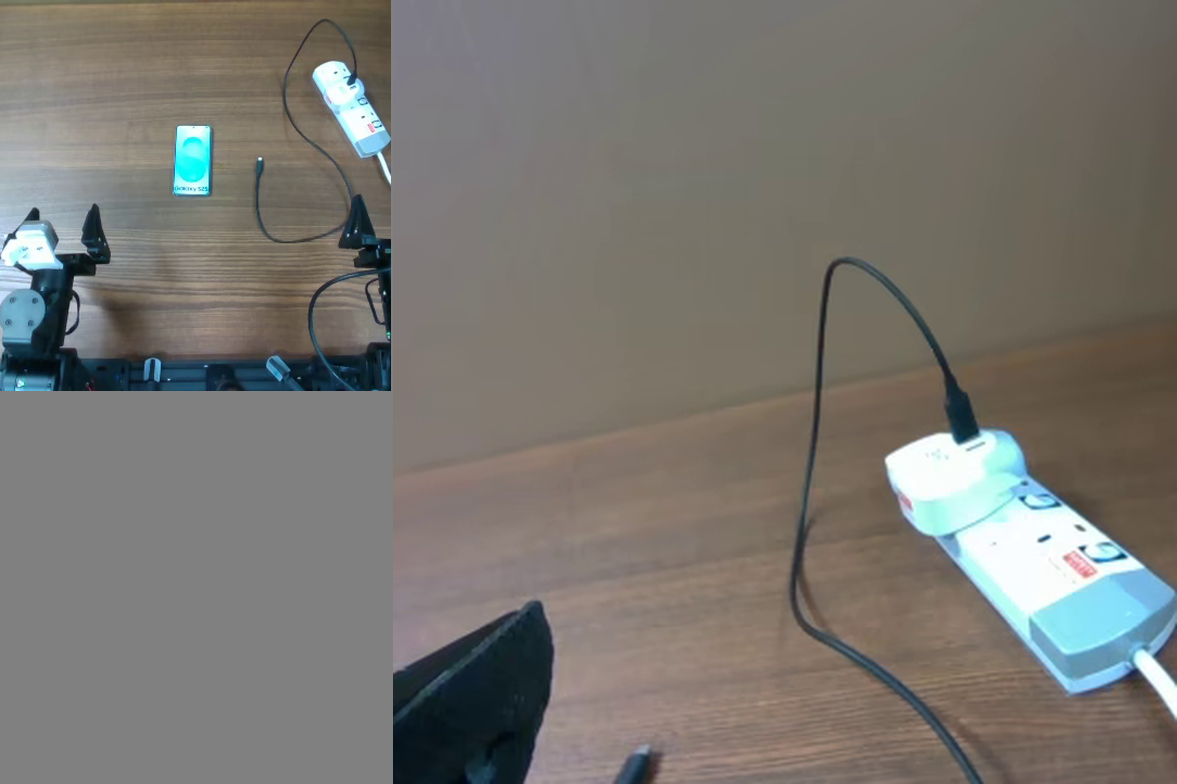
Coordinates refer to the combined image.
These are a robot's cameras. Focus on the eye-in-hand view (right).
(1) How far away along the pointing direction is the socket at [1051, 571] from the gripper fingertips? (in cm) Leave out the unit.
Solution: 20
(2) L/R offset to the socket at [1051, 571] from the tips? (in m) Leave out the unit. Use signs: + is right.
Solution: +0.07
